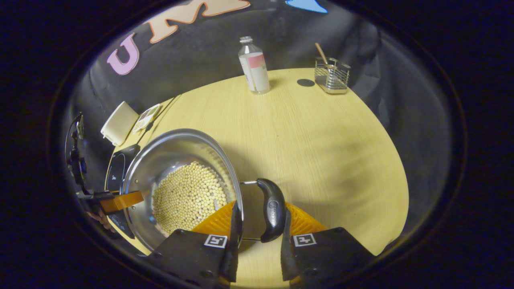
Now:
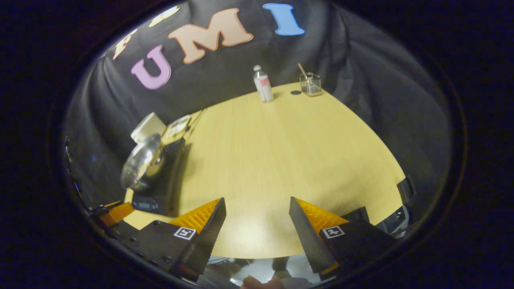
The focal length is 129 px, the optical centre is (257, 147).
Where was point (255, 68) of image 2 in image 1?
[243, 40]
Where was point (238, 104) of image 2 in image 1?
[216, 92]
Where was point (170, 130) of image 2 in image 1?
[138, 123]
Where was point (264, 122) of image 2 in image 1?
[243, 134]
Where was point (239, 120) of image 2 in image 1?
[208, 122]
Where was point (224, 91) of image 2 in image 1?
[202, 73]
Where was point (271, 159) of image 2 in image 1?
hidden
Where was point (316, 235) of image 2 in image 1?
on the gripper
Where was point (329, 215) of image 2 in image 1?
on the gripper
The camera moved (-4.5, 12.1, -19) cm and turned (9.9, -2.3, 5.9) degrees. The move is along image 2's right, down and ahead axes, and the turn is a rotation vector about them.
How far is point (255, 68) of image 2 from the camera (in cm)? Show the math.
Same point in image 1: (243, 40)
Lens distortion: too large to triangulate
Depth ~ 43.4 cm
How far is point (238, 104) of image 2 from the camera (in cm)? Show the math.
Same point in image 1: (216, 92)
Lens distortion: too large to triangulate
Depth ~ 62.4 cm
